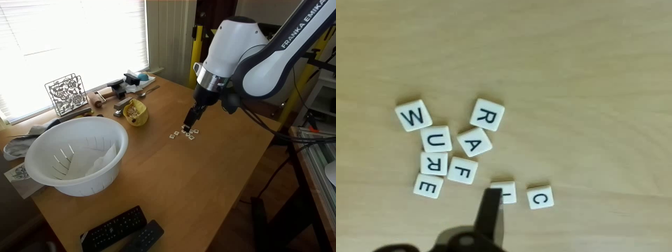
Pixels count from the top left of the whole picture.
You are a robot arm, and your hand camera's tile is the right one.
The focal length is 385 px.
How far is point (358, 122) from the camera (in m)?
0.255
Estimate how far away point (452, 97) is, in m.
0.250
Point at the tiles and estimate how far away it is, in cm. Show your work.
Location: (462, 170)
Opposite edges: (449, 166), (475, 174)
Apparent size = √((475 - 449)² + (174 - 166)²) = 27 px
Actual size ≈ 1.9 cm
Depth = focal length × actual size / apparent size = 385 × 1.9 / 27 = 27.1 cm
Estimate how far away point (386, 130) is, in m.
0.260
